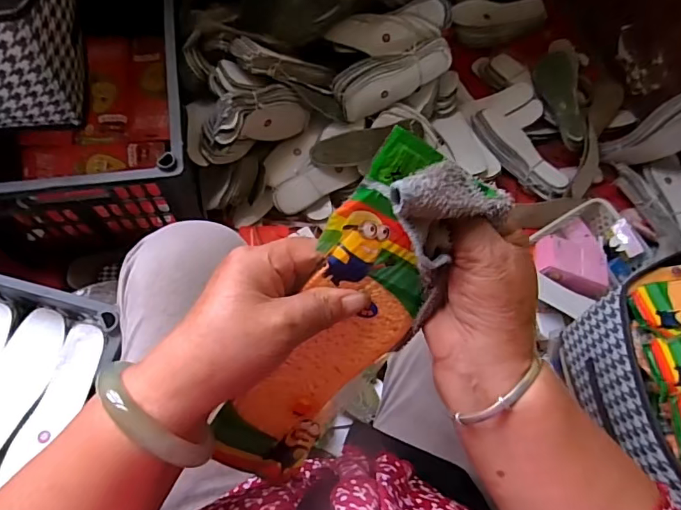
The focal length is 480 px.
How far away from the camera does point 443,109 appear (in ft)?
3.382

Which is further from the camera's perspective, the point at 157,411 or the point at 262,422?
the point at 262,422

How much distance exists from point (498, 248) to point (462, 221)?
0.080 feet

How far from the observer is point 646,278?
619 millimetres

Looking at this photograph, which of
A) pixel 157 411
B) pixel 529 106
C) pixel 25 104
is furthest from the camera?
pixel 529 106

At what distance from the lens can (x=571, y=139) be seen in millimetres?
1015

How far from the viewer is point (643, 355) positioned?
0.551 metres

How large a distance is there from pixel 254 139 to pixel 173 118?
21.4cm

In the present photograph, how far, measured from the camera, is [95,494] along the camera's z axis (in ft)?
0.759

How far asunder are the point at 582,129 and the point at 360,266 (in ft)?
3.008

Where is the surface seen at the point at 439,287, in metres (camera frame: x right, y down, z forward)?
(0.058, 0.020, 0.281)

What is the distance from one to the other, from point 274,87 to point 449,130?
0.379 metres

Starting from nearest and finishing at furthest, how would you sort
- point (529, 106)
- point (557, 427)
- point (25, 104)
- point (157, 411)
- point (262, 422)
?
point (157, 411) → point (557, 427) → point (262, 422) → point (25, 104) → point (529, 106)

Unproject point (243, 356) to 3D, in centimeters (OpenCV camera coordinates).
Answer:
(-4.8, 5.0, 23.1)

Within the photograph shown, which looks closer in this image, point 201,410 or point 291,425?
point 201,410

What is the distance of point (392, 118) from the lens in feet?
3.169

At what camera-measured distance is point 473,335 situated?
266 mm

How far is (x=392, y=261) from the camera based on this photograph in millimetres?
276

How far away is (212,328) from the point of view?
232mm

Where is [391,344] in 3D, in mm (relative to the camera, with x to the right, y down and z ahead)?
(32, 57, 297)

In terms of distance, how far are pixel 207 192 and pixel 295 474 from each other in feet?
2.181

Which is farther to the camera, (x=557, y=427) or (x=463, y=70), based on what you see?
(x=463, y=70)

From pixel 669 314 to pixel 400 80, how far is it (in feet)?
2.021
